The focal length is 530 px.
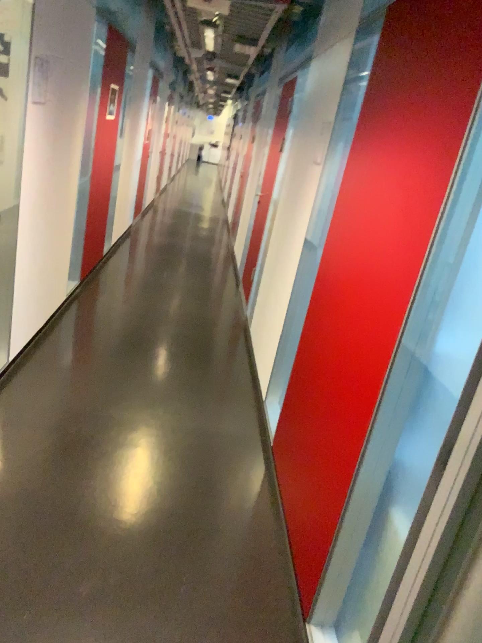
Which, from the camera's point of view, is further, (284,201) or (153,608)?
(284,201)

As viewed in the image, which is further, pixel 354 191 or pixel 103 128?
pixel 103 128

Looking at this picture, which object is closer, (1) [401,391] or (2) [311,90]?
(1) [401,391]

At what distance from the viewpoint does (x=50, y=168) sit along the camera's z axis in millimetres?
3271

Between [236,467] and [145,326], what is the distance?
1871 mm

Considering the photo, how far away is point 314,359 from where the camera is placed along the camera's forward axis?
2.23m

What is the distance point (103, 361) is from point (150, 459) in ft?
3.59

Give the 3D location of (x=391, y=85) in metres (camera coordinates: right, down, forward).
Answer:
(0.52, -0.79, 1.83)

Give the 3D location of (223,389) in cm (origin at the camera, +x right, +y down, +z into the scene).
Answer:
(-11, 49, 349)

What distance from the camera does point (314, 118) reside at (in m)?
2.97

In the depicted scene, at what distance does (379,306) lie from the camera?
1.60 meters

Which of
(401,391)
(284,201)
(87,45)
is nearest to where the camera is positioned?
(401,391)

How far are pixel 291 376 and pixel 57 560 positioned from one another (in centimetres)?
123

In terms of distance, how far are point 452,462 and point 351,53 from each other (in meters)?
2.26

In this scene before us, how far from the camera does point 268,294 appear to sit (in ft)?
11.1

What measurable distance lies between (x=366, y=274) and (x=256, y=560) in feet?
3.96

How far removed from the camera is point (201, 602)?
1858mm

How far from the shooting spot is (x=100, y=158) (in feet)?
15.6

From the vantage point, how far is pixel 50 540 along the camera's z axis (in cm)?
198

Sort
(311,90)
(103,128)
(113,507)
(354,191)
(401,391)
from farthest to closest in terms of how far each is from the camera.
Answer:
(103,128)
(311,90)
(113,507)
(354,191)
(401,391)

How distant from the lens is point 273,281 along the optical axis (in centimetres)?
339

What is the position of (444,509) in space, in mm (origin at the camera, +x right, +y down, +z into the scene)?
(324, 310, 841)

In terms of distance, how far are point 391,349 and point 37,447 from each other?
1797mm
